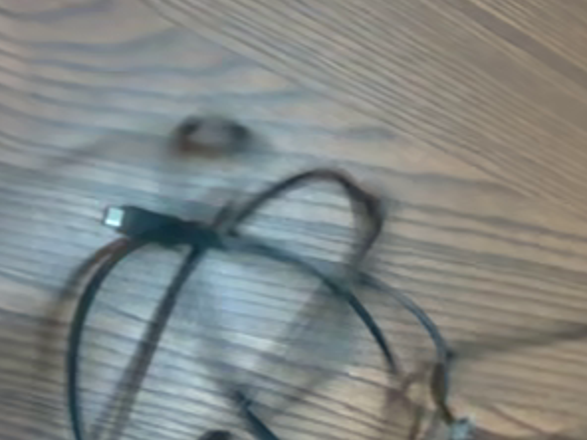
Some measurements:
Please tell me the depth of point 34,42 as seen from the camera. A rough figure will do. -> Roughly 265 millimetres
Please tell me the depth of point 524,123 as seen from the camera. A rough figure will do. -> Roughly 368 millimetres
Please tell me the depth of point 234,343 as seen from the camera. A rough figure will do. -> Roughly 287 millimetres
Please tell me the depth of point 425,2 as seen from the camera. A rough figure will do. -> Roughly 345 millimetres
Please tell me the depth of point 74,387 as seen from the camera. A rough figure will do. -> Roughly 260 millimetres
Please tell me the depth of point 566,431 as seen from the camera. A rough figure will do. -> Roughly 363 millimetres
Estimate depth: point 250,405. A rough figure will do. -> Roughly 288 millimetres
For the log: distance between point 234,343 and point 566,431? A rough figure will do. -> Roughly 213 millimetres
